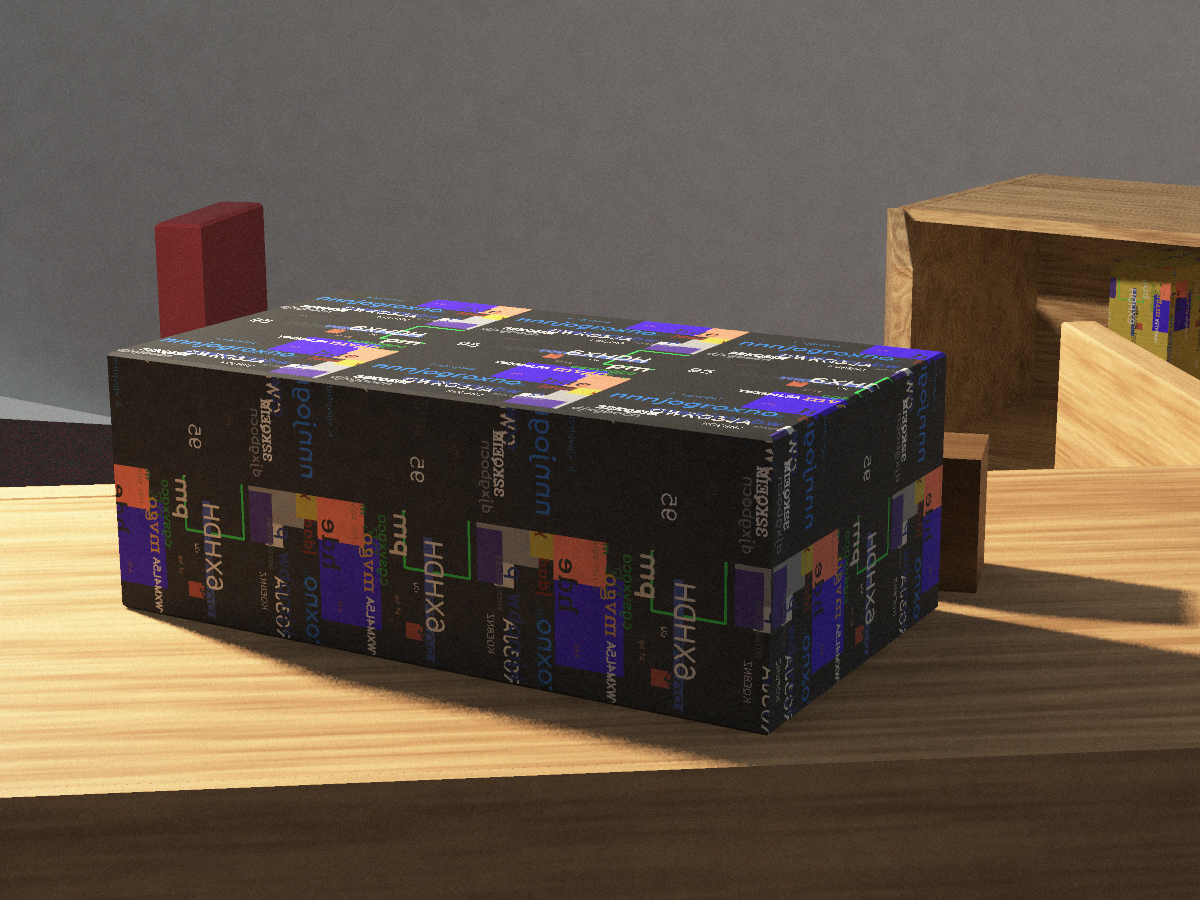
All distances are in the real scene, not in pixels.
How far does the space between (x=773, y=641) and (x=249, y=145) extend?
5.129 metres

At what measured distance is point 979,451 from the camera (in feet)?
1.748

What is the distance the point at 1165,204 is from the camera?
6.357 ft

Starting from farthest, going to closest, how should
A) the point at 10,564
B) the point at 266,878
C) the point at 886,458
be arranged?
the point at 10,564
the point at 886,458
the point at 266,878

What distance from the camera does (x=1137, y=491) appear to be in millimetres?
621

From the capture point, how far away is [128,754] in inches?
17.22

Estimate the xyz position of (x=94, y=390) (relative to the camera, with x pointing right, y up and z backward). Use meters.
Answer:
(-1.358, 0.160, -5.955)

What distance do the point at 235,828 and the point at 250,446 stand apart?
103mm

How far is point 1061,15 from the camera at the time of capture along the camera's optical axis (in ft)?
13.555

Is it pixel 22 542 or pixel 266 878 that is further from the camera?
pixel 22 542

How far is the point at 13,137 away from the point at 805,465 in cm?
578.6

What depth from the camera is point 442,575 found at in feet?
1.562

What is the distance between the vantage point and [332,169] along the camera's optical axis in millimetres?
5285

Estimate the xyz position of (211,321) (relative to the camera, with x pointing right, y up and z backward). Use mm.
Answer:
(-431, 143, -2458)

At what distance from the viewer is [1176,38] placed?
13.162 ft

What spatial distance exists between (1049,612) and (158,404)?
0.212 metres

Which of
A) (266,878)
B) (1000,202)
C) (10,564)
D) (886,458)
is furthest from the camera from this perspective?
(1000,202)

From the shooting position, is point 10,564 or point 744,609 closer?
point 744,609

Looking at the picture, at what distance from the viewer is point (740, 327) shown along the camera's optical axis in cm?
469.5

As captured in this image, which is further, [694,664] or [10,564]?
[10,564]

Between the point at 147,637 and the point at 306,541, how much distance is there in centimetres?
4.6

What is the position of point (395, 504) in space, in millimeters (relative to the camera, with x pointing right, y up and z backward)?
(-44, -12, -478)
